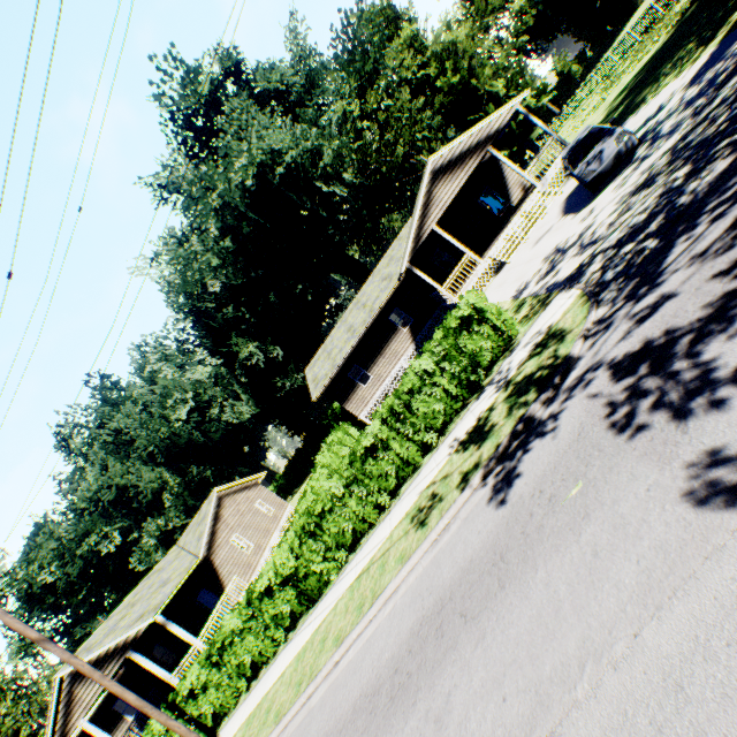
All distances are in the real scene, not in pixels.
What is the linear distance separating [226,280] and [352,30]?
85.4 ft

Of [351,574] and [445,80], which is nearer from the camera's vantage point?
[351,574]

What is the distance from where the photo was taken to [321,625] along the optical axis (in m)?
10.5

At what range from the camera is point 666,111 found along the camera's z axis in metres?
12.5

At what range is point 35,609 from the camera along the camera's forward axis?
64062mm

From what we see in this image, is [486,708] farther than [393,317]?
No

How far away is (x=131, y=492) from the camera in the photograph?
53.7m

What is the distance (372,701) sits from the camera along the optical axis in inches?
254

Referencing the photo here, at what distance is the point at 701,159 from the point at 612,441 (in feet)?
24.0

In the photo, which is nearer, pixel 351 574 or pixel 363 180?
pixel 351 574

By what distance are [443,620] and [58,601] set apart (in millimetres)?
80866

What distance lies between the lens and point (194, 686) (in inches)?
515

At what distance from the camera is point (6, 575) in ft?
201

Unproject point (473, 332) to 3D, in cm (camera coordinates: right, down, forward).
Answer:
(324, -112, 1134)

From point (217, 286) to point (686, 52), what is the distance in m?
36.0

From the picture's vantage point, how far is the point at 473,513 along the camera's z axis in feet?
24.3

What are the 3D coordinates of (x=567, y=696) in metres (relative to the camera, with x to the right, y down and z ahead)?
(2.00, 3.31, 3.72)

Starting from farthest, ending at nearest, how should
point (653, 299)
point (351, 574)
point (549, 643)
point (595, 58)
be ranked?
1. point (595, 58)
2. point (351, 574)
3. point (653, 299)
4. point (549, 643)

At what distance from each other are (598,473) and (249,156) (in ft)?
119

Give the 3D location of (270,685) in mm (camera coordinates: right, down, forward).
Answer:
(-2991, 9638, 11195)

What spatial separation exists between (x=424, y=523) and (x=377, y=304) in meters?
18.6

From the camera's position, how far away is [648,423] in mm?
4953

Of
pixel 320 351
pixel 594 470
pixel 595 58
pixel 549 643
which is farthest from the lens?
pixel 595 58
